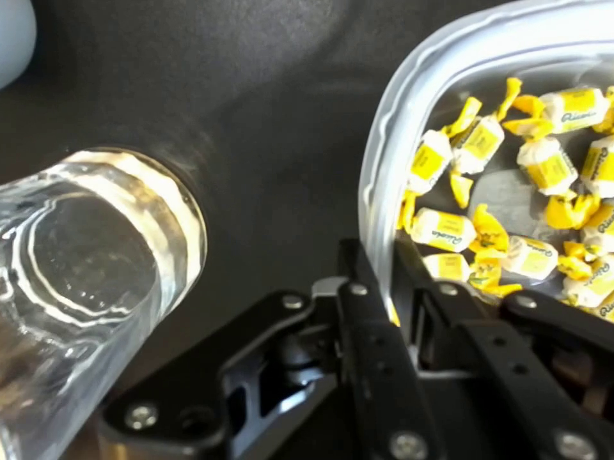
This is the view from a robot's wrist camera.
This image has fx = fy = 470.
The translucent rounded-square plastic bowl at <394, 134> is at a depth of 6.7 in.
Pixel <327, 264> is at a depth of 9.7 in.
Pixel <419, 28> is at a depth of 8.2 in.
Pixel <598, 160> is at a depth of 7.9 in.
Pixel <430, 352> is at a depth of 5.1 in.
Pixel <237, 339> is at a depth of 4.1 in.
